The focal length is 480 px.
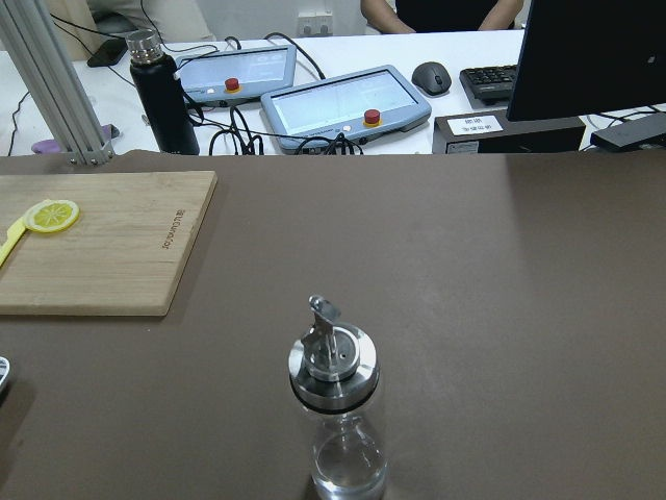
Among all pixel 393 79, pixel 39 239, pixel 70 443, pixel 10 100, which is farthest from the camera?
pixel 10 100

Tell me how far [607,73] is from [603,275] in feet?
0.992

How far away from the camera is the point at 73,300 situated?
1.692ft

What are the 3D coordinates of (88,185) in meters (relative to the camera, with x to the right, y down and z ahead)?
(-0.334, -0.085, 0.657)

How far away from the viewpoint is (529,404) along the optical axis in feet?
1.360

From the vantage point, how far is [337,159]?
0.686 m

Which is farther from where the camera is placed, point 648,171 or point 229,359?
point 648,171

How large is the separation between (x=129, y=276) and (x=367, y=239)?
273 millimetres

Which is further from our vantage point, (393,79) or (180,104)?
(393,79)

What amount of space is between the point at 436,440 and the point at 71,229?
0.491 metres

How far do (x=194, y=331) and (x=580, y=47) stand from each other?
58.1 centimetres

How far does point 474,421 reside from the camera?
40.8 centimetres

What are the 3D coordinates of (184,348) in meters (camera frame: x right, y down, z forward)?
(-0.148, 0.100, 0.480)

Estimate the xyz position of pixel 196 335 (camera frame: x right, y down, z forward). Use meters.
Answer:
(-0.140, 0.089, 0.490)

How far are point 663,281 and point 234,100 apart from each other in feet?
2.735

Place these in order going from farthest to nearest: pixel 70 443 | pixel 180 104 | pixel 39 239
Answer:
pixel 180 104 > pixel 39 239 > pixel 70 443

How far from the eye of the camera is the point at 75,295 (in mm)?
520

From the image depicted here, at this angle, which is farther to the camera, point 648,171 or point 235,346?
point 648,171

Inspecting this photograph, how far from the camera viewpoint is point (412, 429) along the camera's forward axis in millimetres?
406

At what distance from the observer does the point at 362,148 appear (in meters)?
0.878

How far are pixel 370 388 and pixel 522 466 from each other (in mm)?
186

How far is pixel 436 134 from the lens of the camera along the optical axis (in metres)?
0.808

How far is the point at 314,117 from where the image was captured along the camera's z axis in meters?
0.920
